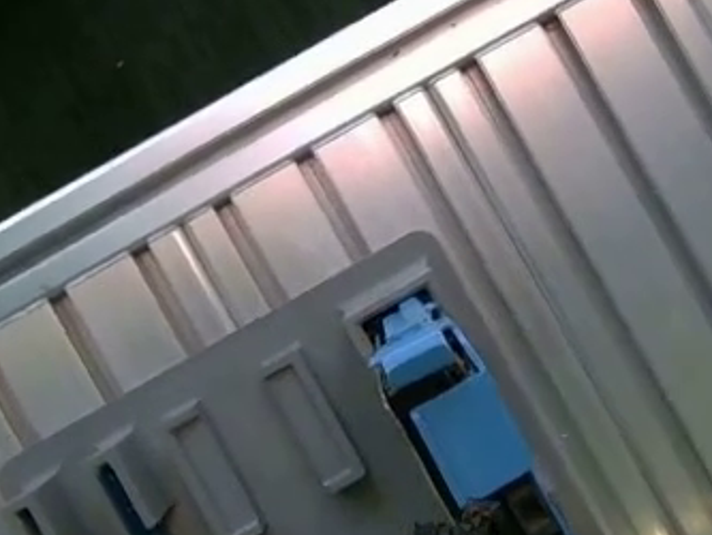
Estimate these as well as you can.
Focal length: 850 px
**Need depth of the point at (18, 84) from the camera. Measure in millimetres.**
Its depth is about 1183 millimetres.

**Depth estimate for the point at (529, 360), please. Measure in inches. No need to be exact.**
The camera is 14 inches from the point at (529, 360).

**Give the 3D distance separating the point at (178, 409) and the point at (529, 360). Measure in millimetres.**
The distance is about 146 millimetres.

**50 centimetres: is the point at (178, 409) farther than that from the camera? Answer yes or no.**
No

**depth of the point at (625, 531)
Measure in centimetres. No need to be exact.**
It's 36 centimetres away.

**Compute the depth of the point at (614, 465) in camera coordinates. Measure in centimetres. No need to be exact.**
Roughly 36 centimetres.

